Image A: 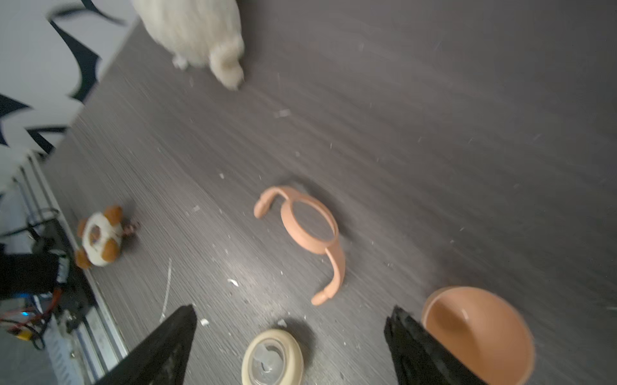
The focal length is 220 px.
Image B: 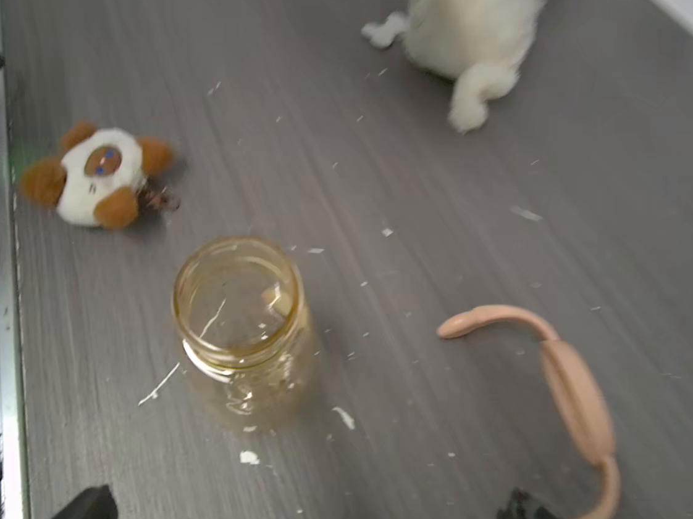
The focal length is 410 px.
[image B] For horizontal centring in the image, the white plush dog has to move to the left.
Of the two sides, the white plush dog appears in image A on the left.
